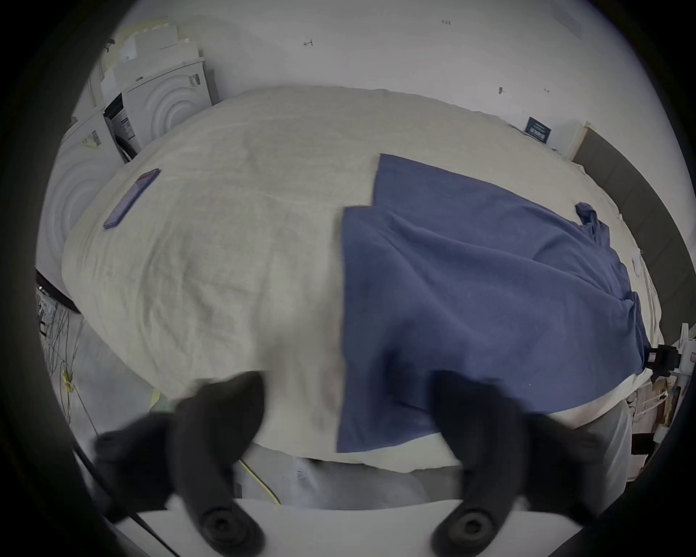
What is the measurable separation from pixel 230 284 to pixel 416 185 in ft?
0.736

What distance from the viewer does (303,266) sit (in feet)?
0.533

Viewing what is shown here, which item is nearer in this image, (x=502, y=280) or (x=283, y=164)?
(x=502, y=280)

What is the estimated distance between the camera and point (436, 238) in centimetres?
17.5

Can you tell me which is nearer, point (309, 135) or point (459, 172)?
point (459, 172)

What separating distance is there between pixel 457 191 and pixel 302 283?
216 mm

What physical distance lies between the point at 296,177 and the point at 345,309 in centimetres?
17.6

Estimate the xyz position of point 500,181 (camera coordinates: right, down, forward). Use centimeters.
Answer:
(25.1, -16.2, 25.5)

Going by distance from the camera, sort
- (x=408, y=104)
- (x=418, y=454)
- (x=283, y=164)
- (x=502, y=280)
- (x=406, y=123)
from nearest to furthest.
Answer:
(x=418, y=454) → (x=502, y=280) → (x=283, y=164) → (x=406, y=123) → (x=408, y=104)

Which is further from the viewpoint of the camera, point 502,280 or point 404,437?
point 502,280

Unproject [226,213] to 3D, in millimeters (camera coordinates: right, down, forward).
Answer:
(-135, -74, 195)

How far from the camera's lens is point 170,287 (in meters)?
0.149

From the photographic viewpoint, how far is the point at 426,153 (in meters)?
0.271

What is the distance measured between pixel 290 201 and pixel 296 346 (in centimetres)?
14.7

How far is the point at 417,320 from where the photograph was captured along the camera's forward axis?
0.136 meters

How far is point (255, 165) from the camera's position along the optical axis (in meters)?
0.245

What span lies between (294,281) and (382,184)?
152 mm

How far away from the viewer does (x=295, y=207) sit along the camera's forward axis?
0.646 ft

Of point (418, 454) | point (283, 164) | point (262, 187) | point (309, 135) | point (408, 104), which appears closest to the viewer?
point (418, 454)

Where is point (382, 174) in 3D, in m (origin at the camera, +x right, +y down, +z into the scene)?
(0.041, -0.130, 0.231)

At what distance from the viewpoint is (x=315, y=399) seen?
4.60 inches

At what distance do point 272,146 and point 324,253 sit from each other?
243 millimetres

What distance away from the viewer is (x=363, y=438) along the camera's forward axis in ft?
0.353
